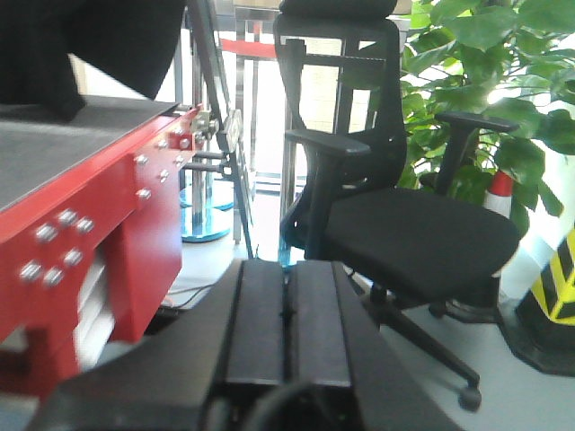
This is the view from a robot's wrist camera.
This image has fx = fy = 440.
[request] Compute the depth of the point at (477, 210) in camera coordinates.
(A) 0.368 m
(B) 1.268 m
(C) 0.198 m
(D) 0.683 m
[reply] (B)
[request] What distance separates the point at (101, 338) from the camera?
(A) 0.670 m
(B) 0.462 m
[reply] (A)
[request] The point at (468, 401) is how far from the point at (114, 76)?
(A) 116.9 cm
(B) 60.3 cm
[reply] (A)
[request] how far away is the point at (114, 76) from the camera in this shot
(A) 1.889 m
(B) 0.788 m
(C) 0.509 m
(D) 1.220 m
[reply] (B)
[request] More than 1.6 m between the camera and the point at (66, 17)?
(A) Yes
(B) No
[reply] (B)
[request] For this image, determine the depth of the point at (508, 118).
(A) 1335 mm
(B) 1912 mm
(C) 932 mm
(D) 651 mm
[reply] (A)
